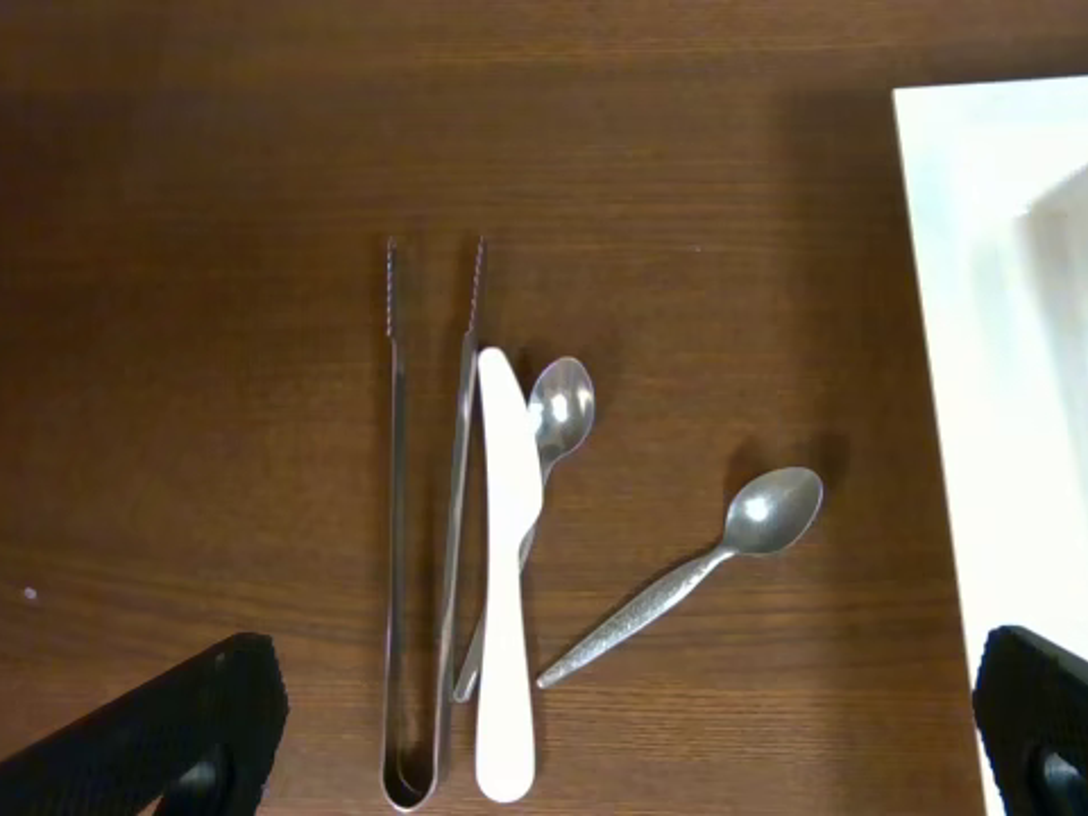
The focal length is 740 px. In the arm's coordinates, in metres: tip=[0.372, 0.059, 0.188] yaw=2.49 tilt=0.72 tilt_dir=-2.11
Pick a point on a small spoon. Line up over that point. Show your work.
Small spoon: at (690, 574)
Where the gripper would land: (679, 626)
Offset right in the image ≈ 0.004 m
Offset up in the image ≈ 0.019 m
Image right, in the arm's axes = (cos(yaw), sin(yaw)) = (cos(2.49), sin(2.49)) = (-0.795, 0.606)
Image up, in the arm's axes = (-sin(yaw), cos(yaw)) = (-0.606, -0.795)
Move = offset right × image right + offset up × image up = 0.004 × (-0.795, 0.606) + 0.019 × (-0.606, -0.795) = (-0.015, -0.013) m
Goal = tip + move = (0.372, 0.059) + (-0.015, -0.013) = (0.357, 0.046) m
Distance to move = √((-0.015)² + (-0.013)²) = 0.01985 m
Lined up before the move (within 0.02 m)? 0.01985 < 0.02, so yes
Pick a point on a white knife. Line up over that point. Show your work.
White knife: at (502, 592)
Where the gripper would land: (679, 626)
Offset right in the image ≈ -0.070 m
Offset up in the image ≈ 0.012 m
Image right, in the arm's axes = (cos(yaw), sin(yaw)) = (cos(2.49), sin(2.49)) = (-0.795, 0.606)
Image up, in the arm's axes = (-sin(yaw), cos(yaw)) = (-0.606, -0.795)
Move = offset right × image right + offset up × image up = -0.070 × (-0.795, 0.606) + 0.012 × (-0.606, -0.795) = (0.048, -0.052) m
Goal = tip + move = (0.372, 0.059) + (0.048, -0.052) = (0.420, 0.007) m
Distance to move = √(0.048² + (-0.052)²) = 0.071 m
Lined up before the move (within 0.02 m)? 0.071 ≥ 0.02, so no
